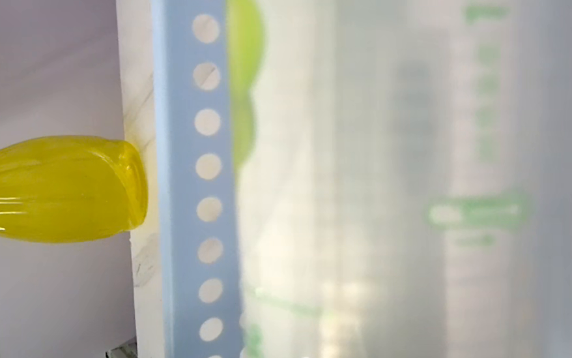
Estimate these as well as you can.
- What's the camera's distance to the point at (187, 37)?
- 6.6 in
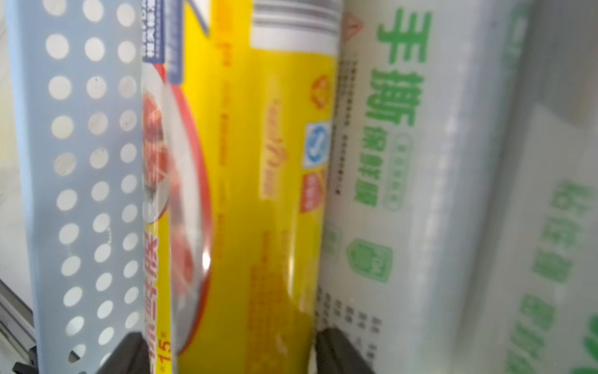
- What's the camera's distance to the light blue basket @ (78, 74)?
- 4.9 in
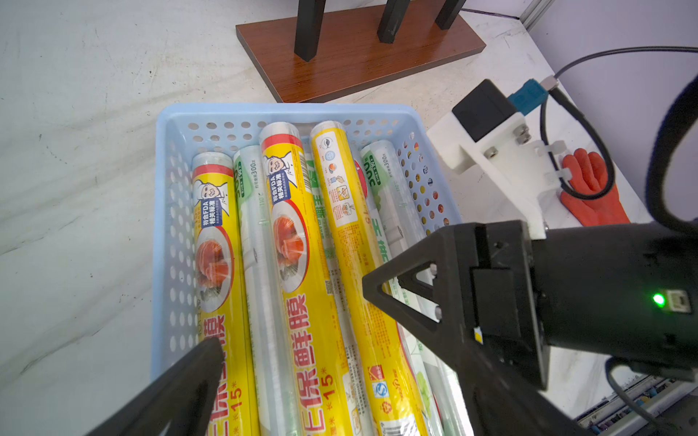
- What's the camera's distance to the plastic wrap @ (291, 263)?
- 7.4 in
